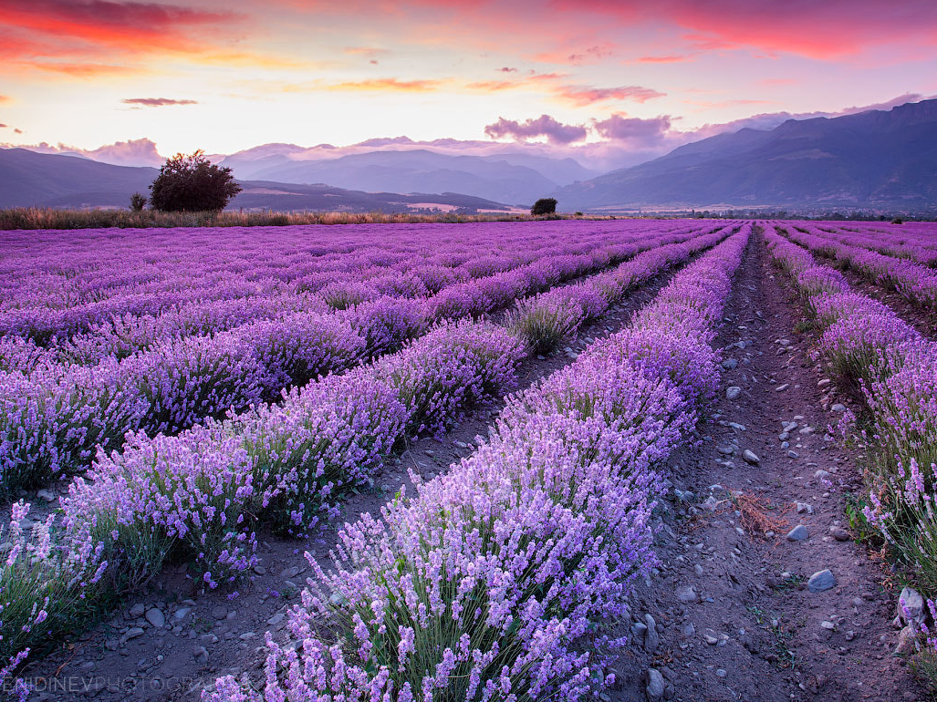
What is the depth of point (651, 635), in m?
2.084
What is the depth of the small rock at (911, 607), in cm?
199.1
